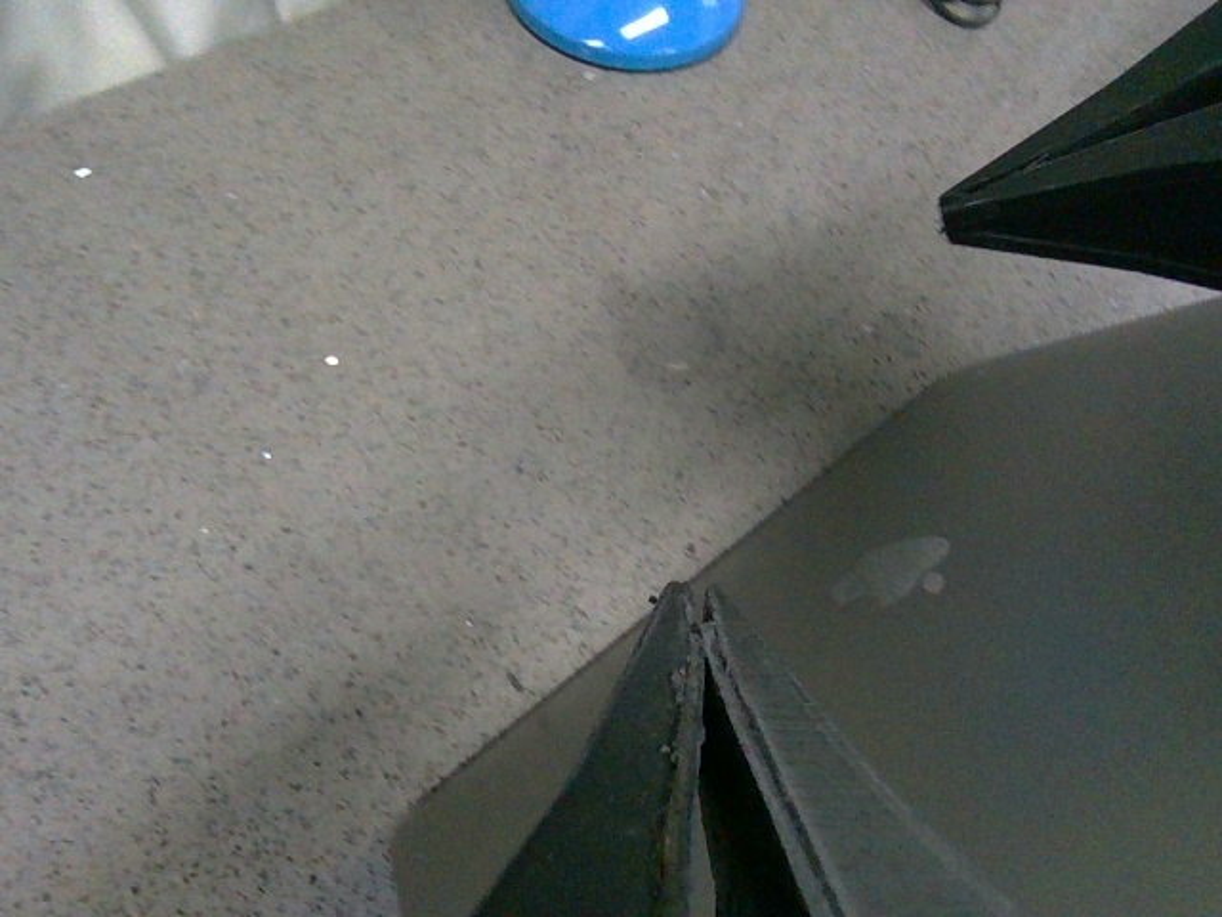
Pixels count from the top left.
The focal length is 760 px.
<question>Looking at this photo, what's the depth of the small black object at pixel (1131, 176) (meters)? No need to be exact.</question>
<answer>0.13</answer>
